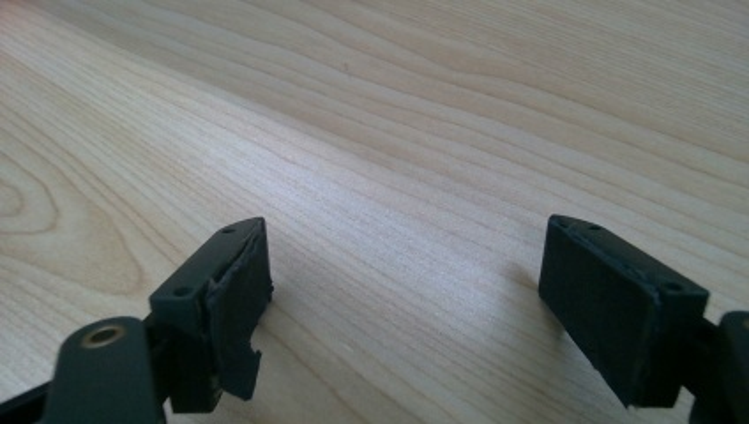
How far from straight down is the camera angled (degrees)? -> 27
